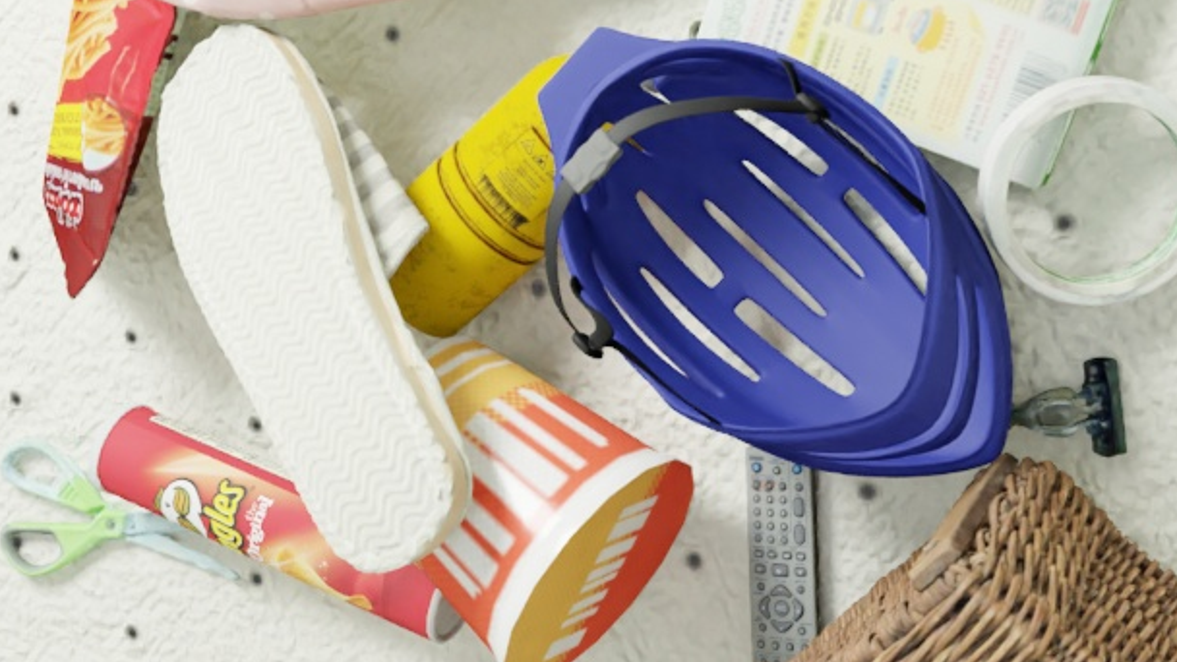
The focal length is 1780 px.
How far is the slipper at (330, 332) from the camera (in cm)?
81.4
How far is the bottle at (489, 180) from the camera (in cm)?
83.5
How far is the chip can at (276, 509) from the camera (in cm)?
91.5
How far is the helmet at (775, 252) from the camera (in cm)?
70.3
